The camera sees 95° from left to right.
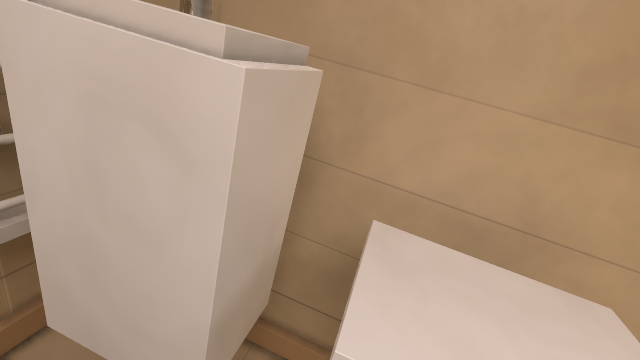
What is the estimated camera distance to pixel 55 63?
0.45 m

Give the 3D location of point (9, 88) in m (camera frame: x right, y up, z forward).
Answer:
(-0.522, 0.154, 0.496)

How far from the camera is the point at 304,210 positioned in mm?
1036

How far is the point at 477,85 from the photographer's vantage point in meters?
0.76

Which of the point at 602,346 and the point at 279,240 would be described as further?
the point at 279,240

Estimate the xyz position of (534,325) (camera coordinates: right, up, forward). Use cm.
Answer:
(41.3, -28.0, 56.8)

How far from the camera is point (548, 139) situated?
2.470ft

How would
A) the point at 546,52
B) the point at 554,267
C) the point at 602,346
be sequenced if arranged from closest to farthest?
1. the point at 602,346
2. the point at 546,52
3. the point at 554,267

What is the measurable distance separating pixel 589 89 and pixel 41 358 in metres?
1.87

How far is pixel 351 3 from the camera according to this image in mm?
785

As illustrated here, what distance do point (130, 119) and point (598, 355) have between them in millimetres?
896

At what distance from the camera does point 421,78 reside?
31.24 inches

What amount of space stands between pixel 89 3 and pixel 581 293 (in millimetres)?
1295

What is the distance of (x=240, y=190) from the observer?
0.47 m

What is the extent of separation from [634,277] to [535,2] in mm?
768

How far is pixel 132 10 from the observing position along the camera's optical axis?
393 millimetres

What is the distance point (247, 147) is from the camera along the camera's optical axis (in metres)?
0.44

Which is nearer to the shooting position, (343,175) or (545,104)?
(545,104)

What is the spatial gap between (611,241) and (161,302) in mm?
1104

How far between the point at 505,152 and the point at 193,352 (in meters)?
0.88

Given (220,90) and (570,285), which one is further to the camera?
(570,285)

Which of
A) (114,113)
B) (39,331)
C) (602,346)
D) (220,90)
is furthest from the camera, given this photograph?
(39,331)

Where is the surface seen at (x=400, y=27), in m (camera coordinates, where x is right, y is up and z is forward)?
(0.210, 0.398, 0.770)
